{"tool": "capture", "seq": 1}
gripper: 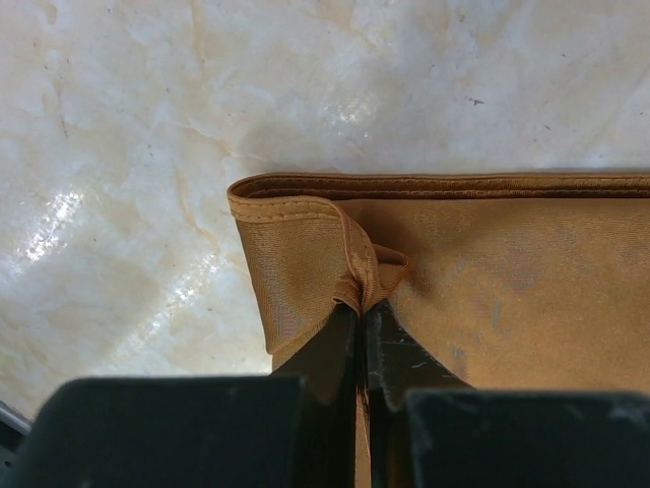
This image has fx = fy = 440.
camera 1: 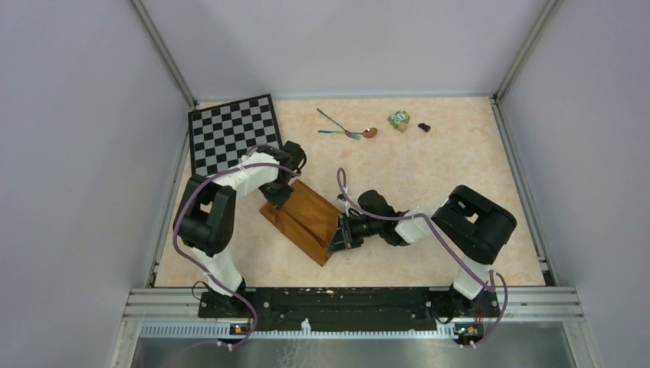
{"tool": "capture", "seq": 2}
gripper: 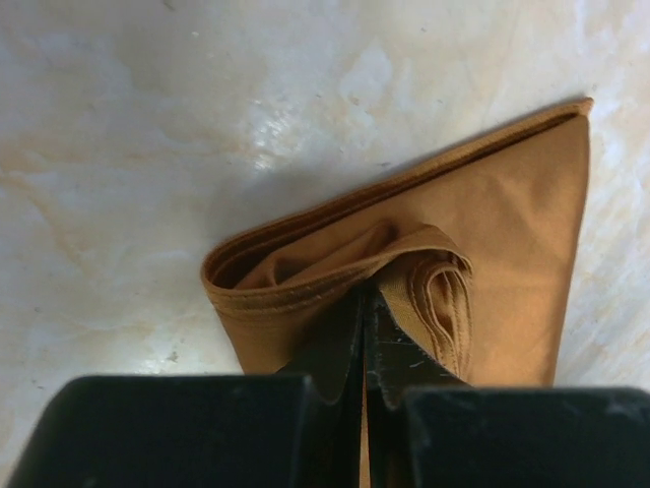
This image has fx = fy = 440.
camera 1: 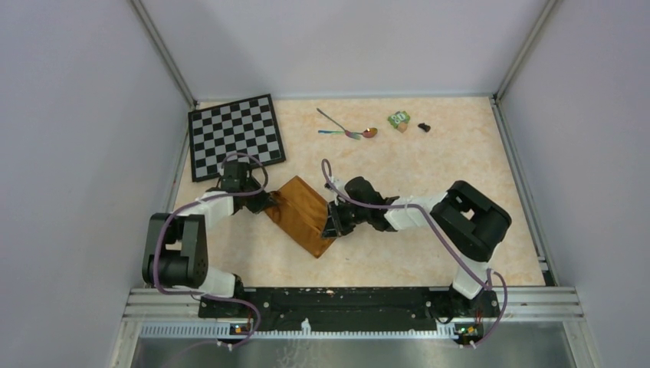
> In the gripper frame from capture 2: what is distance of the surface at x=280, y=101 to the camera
115 millimetres from the camera.
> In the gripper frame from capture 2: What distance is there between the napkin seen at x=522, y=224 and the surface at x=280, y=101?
Around 118 millimetres.
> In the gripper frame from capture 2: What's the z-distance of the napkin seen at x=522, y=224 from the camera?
180 millimetres or so.
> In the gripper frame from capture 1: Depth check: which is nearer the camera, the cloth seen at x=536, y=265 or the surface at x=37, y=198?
The nearer one is the cloth seen at x=536, y=265.
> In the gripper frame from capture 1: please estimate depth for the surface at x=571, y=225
Its depth is about 139 millimetres.
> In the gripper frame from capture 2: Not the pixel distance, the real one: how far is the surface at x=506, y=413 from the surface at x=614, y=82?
195 millimetres
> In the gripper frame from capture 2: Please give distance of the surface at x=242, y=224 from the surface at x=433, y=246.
Just about 60 millimetres.
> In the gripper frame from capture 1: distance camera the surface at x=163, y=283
About 198 millimetres from the camera.
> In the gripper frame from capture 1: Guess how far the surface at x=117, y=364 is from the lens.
That's 232 millimetres.
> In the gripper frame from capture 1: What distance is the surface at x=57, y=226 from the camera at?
I'd estimate 196 millimetres.
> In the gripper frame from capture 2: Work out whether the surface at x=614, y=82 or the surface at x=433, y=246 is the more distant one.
The surface at x=614, y=82, I'd say.
